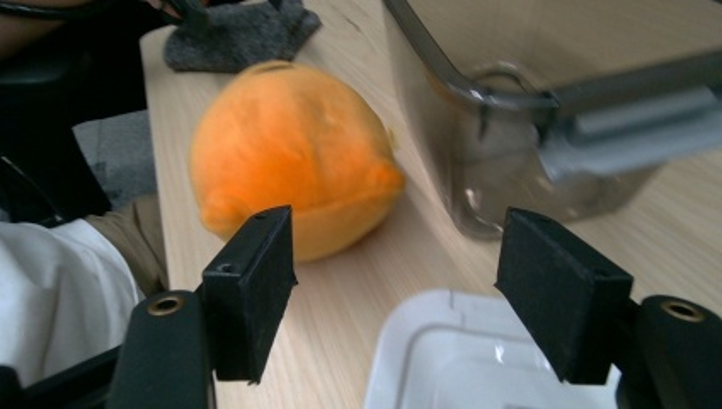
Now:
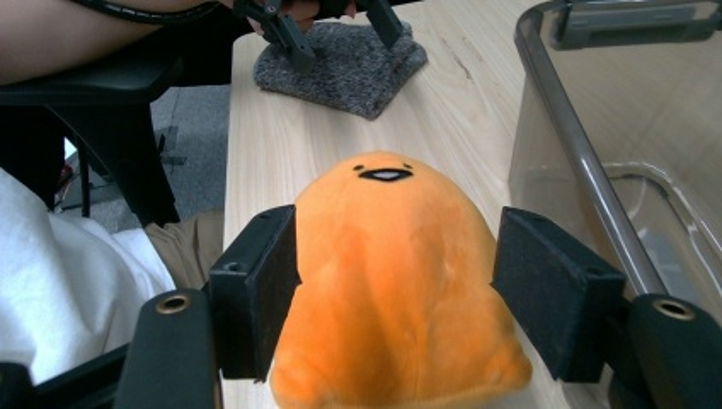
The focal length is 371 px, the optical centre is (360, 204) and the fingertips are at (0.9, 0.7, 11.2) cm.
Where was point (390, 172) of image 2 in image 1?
[278, 68]
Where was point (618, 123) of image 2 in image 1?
[472, 36]
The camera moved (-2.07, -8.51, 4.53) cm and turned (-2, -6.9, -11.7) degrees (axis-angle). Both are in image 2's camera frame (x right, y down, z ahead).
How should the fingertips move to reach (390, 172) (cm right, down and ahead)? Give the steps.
In image 1: (278, 68)
Lens distortion: small
Corrected for the turn = (278, 68) rotated by (2, 6.9, 11.7) degrees = (353, 46)
Disparity in y = 46 - 172 = -126 px
Pixels from centre = 46 - 204 = -158 px
Depth = (focal length * move down - pixels from centre * move ahead) / disparity = (371 * (-8.51) - (-158) * 4.53) / (-126) = (-3157.21 - (-715.74)) / (-126) = -2441.47 / (-126) = 19.4 cm
Right of the camera = (x - centre x) * depth / focal length = (390 - 360) * 19.4 / 371 = 1.6 cm
Down from the camera = (y - centre y) * depth / focal length = (172 - 204) * 19.4 / 371 = -1.7 cm
Offset = (right, down, depth) - fingertips = (1.6, -1.7, 19.4) - (0.9, 0.7, 11.2) = (0.7, -2.4, 8.2) cm
Between the fingers? no
